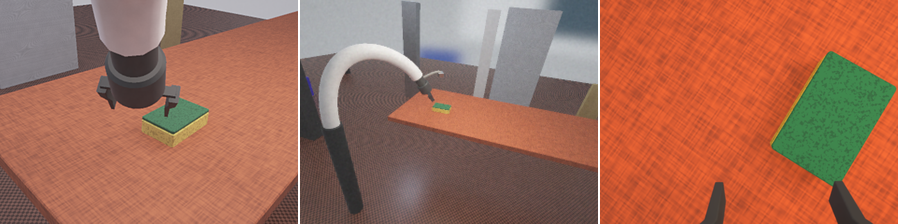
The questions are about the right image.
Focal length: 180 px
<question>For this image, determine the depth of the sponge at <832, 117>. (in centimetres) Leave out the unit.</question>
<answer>17</answer>
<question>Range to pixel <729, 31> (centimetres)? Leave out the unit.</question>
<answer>22</answer>
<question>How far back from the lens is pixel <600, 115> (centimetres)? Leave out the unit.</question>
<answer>22</answer>
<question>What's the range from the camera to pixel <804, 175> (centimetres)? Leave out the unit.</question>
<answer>20</answer>
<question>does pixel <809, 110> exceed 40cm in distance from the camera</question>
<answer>No</answer>
